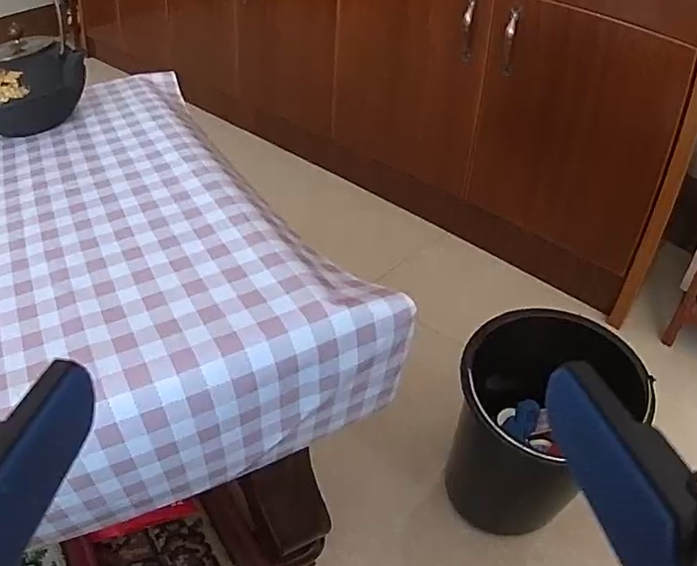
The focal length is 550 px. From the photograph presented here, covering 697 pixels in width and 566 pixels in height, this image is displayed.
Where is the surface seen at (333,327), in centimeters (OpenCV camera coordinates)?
(-1.0, 2.9, 34.8)

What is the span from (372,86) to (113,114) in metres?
0.710

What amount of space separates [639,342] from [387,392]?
0.771 metres

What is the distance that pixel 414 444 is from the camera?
79.8 cm

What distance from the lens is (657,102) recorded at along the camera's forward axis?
2.485ft

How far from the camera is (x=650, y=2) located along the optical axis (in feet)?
2.237

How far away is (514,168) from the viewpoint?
101.4cm

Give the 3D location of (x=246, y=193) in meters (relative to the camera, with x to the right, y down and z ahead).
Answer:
(-0.089, -0.077, 0.467)

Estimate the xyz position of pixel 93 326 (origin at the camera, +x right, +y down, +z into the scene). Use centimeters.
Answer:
(-16.1, 3.2, 32.2)

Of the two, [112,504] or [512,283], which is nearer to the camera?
[112,504]

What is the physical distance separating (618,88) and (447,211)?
0.485 meters

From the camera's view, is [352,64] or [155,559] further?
[352,64]

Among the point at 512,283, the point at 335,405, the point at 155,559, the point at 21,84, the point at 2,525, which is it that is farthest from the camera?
the point at 512,283

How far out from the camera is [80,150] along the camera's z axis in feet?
1.643

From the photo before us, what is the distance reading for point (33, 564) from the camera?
1.566 feet

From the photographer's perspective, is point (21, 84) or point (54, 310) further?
point (21, 84)

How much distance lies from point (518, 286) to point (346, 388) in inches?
31.20

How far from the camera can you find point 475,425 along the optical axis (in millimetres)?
568

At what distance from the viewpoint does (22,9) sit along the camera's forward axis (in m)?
2.159

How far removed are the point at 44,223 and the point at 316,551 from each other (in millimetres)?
459

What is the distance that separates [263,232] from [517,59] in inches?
27.88

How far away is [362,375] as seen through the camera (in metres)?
0.386

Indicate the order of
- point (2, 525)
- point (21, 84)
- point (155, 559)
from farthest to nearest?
point (155, 559) > point (21, 84) > point (2, 525)
